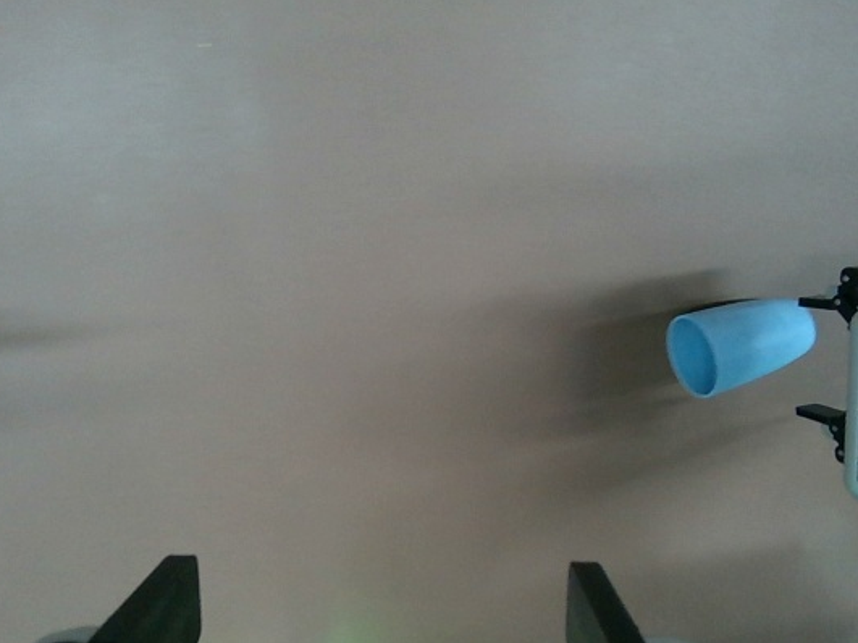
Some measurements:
| range to the cup at (x=737, y=348) from gripper tips (mm) | 443 |
